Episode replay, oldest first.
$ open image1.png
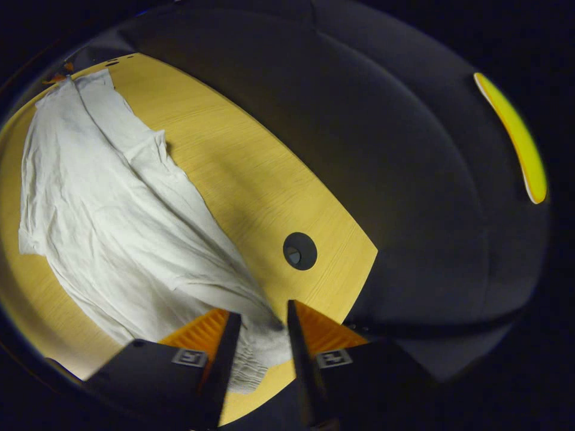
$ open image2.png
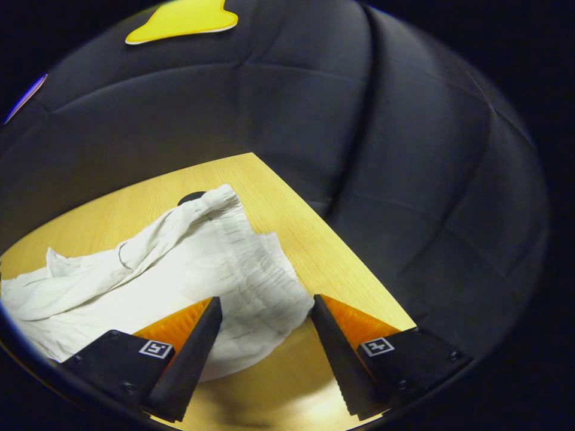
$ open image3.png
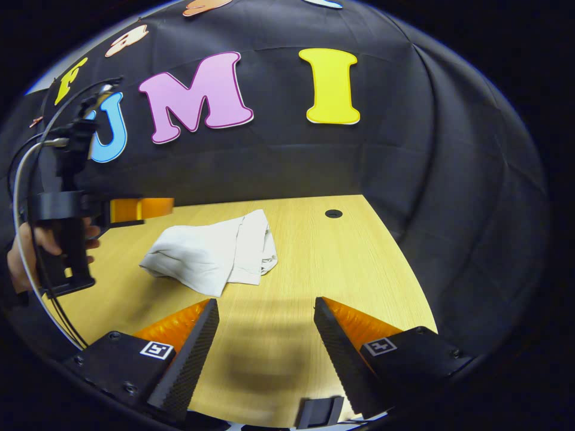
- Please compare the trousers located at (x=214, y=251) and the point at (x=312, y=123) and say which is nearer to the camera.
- The trousers located at (x=214, y=251).
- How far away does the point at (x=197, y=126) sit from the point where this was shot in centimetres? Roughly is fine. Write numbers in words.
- Forty-eight centimetres.
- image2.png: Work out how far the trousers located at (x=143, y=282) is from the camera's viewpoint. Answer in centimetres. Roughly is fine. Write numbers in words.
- Thirteen centimetres.
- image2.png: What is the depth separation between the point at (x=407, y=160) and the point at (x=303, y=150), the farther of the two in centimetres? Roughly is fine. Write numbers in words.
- Eight centimetres.
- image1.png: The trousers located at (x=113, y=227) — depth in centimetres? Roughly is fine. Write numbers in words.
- Thirteen centimetres.
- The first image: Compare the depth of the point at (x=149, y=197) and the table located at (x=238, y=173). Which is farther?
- The table located at (x=238, y=173).
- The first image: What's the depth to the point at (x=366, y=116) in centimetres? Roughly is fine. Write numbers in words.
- Twenty-one centimetres.
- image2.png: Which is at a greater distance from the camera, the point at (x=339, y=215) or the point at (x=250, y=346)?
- The point at (x=339, y=215).
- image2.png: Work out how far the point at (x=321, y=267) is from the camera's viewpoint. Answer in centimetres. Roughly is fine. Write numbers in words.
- Seventeen centimetres.
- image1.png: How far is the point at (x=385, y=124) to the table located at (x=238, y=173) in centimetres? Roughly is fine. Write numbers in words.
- Twenty-two centimetres.
